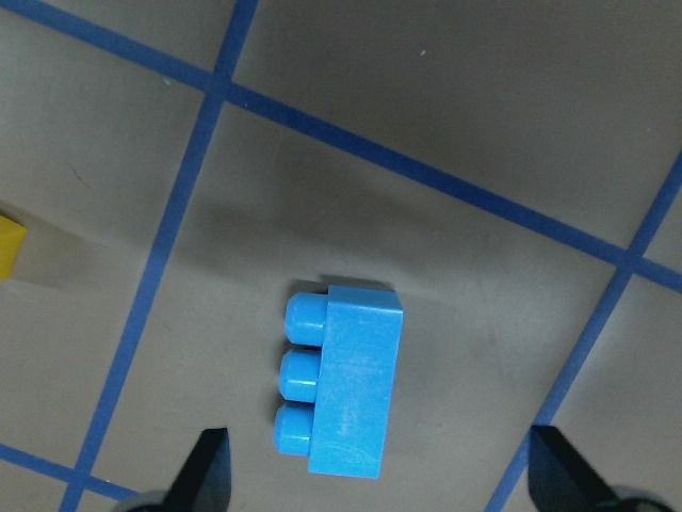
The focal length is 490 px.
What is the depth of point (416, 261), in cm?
26.2
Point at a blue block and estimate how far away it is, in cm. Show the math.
Location: (337, 384)
Endpoints: (327, 474), (347, 287)
Size in pixels = √((347 − 327)² + (474 − 287)²) = 188 px
Physical size ≈ 9.5 cm
Depth = focal length × physical size / size in pixels = 490 × 9.5 / 188 = 24.8 cm
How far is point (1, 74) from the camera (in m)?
0.238
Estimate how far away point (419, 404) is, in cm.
28.0
